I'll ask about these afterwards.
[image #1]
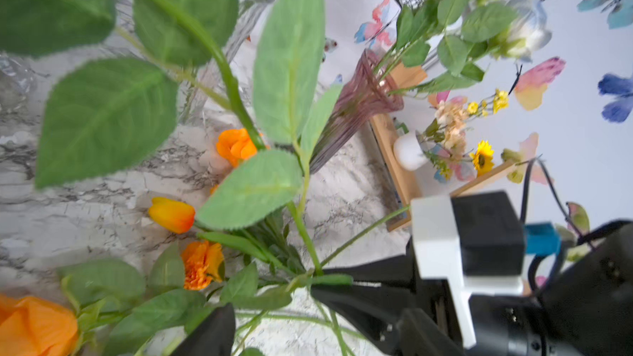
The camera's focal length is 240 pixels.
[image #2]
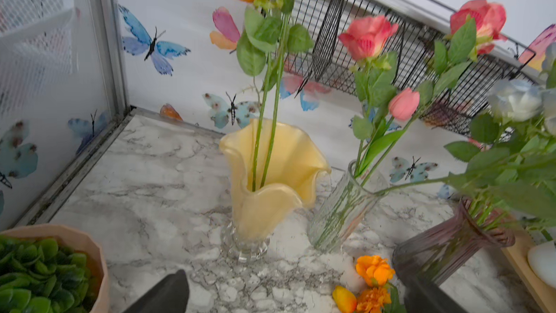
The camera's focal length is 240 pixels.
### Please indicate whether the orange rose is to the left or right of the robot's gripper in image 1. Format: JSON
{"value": "left"}

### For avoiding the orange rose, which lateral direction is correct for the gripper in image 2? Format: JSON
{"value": "left"}

